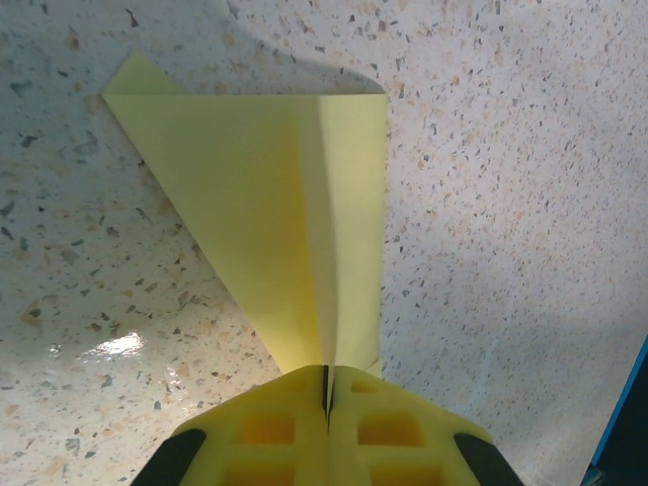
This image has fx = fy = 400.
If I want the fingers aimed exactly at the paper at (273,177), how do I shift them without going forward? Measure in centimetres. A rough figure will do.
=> left 2 centimeters, up 4 centimeters
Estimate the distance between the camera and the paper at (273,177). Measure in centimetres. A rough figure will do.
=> about 11 centimeters
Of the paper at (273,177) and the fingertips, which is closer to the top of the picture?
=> the paper at (273,177)
